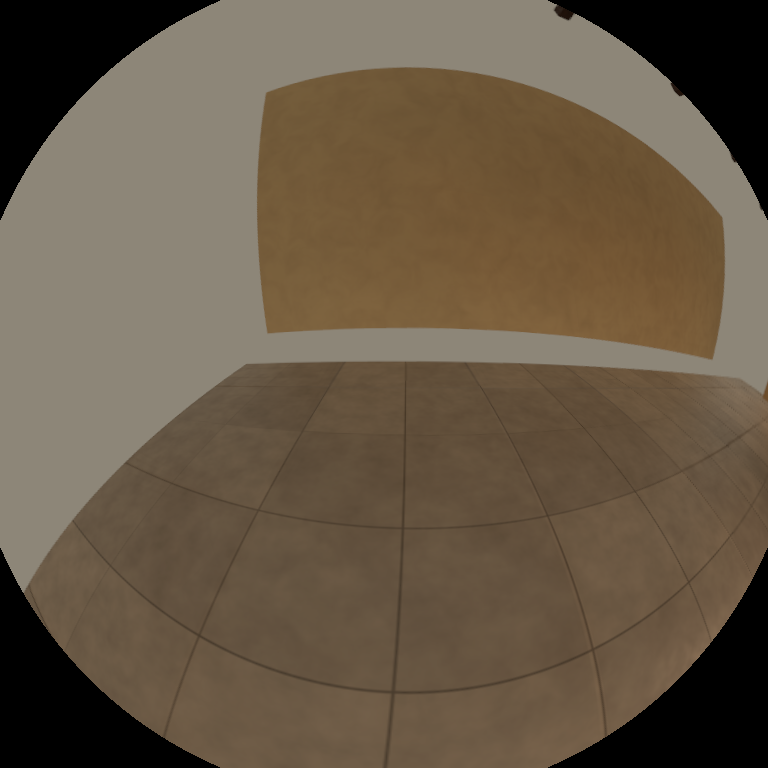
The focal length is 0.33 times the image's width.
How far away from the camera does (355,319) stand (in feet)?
10.57

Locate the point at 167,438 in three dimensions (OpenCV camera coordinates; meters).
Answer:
(-1.259, 0.317, 1.056)

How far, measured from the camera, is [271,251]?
2875 mm

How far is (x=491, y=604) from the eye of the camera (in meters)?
0.42

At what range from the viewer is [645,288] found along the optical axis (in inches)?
95.38

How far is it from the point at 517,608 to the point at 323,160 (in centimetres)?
413.4

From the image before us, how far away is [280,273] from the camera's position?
300.6cm

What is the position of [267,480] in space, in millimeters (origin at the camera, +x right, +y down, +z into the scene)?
(-458, 379, 866)

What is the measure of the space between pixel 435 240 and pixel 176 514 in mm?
3387

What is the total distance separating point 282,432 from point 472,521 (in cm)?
94.4

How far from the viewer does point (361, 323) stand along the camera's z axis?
3.24 meters

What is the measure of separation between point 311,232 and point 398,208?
1149 millimetres

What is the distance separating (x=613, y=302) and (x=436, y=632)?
461.4 centimetres

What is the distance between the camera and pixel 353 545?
631 millimetres

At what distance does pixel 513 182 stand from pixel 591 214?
1.36 metres

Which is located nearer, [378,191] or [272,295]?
[378,191]

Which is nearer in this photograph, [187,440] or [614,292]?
[187,440]

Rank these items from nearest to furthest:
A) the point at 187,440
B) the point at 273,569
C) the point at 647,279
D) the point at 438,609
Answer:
the point at 438,609
the point at 273,569
the point at 187,440
the point at 647,279

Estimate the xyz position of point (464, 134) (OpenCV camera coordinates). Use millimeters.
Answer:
(1047, -3245, 1989)

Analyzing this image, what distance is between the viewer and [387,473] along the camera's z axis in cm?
91.6

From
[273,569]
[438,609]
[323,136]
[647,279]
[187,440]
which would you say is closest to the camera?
[438,609]

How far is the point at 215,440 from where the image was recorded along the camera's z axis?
1.08 m

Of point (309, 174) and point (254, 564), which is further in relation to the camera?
point (309, 174)
